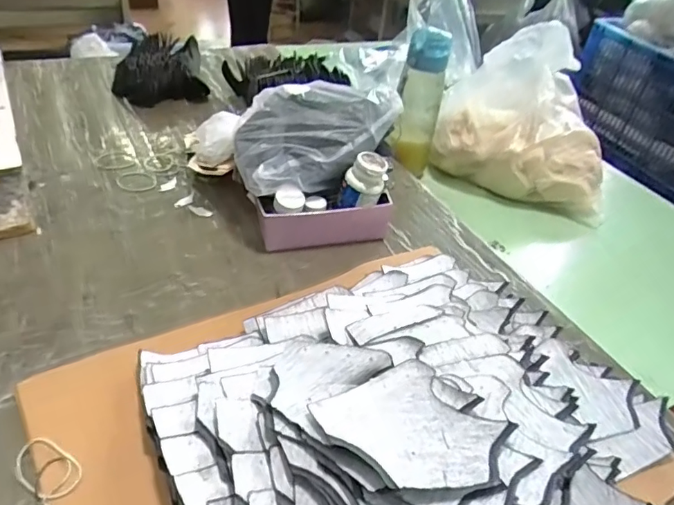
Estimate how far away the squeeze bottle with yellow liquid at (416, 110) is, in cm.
84.6
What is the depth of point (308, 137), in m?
0.624
